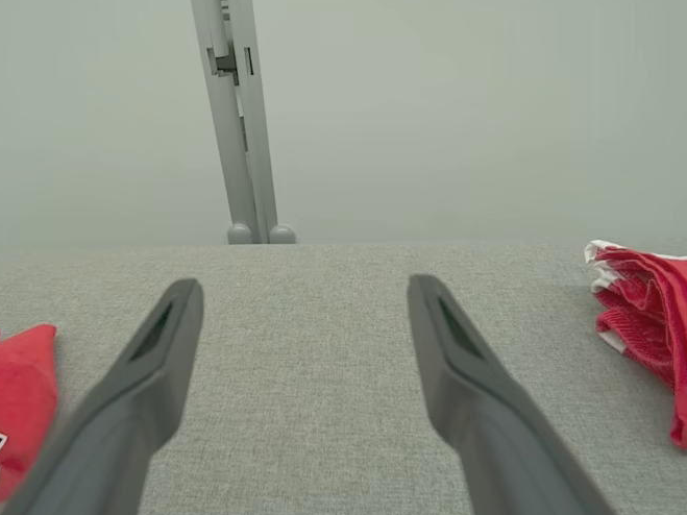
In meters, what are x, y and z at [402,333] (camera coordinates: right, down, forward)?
(0.039, 0.050, 0.347)

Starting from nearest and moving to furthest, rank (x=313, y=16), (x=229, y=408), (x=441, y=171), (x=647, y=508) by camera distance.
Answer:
1. (x=647, y=508)
2. (x=229, y=408)
3. (x=313, y=16)
4. (x=441, y=171)

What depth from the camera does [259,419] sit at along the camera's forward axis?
284mm

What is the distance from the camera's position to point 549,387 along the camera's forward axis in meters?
0.30

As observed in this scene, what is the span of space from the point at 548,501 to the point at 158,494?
230 millimetres

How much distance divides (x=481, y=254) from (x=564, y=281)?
0.07m

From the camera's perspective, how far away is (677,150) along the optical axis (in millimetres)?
700

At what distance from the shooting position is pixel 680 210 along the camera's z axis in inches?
29.22

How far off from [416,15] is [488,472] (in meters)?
0.64

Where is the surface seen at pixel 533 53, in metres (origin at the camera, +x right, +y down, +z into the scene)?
(0.229, -0.248, 0.646)

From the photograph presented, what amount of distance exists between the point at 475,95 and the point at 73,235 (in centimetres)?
66.4

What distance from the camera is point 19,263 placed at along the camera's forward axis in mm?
464

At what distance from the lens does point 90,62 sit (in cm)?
68.1

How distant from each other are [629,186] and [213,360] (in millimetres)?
636

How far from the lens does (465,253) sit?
45.3cm

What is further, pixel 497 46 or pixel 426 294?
pixel 497 46

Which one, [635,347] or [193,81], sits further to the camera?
[193,81]

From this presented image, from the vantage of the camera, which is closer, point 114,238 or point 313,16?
point 313,16

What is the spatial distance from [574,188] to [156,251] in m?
0.56

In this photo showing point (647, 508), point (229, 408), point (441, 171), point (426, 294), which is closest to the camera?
point (426, 294)

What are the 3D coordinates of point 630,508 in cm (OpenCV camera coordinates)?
(12.8, 11.2, 24.2)

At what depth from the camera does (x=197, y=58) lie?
0.68 m

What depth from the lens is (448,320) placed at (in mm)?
98
